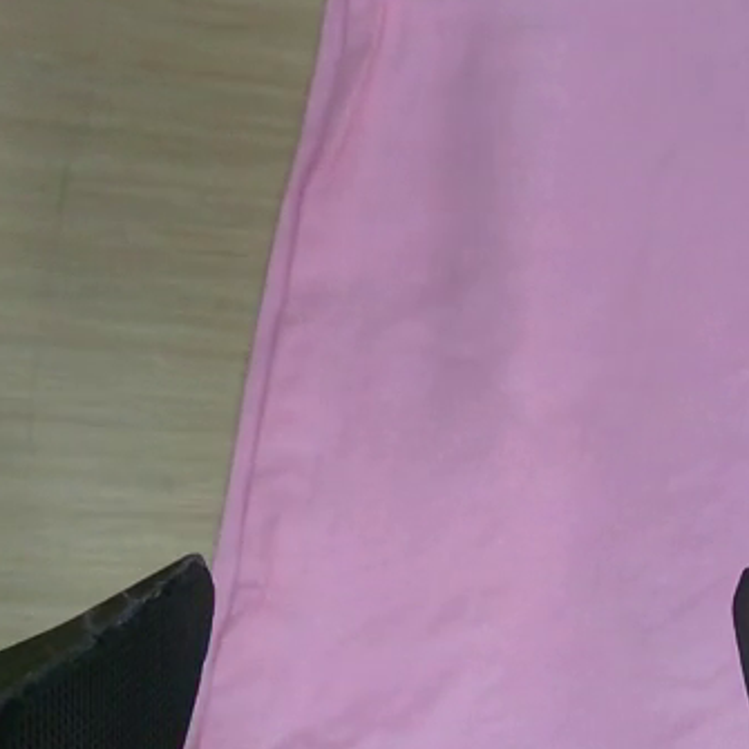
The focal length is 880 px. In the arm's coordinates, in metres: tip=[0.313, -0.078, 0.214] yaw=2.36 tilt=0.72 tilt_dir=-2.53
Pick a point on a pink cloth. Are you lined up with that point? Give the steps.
Pink cloth: at (709, 251)
Going straight down, the gripper lands at: (408, 430)
Error right in the image ≈ 0.118 m
Error up in the image ≈ 0.067 m
Image right, in the arm's axes = (cos(yaw), sin(yaw)) = (cos(2.36), sin(2.36)) = (-0.710, 0.704)
Image up, in the arm's axes = (-sin(yaw), cos(yaw)) = (-0.704, -0.710)
Move = error right × image right + error up × image up = 0.118 × (-0.710, 0.704) + 0.067 × (-0.704, -0.710) = (-0.131, 0.036) m
Target = tip + move = (0.313, -0.078) + (-0.131, 0.036) = (0.182, -0.042) m
Distance to move = √((-0.131)² + 0.036²) = 0.136 m
Lined up (within 0.02 m)? 0.136 ≥ 0.02, so no
